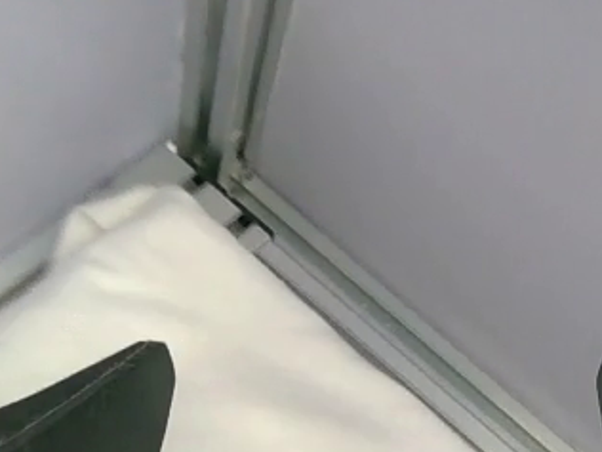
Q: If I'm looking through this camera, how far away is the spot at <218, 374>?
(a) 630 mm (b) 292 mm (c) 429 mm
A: b
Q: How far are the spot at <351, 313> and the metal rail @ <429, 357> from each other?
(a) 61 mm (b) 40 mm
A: b
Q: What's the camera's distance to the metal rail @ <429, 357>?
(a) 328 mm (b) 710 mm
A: a
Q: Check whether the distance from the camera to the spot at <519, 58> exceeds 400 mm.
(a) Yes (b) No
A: b
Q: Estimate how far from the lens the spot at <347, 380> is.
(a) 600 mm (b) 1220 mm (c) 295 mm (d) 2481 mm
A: c
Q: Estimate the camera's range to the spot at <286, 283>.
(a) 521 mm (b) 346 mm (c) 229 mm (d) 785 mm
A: b
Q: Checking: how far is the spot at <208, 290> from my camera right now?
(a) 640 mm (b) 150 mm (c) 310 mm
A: c
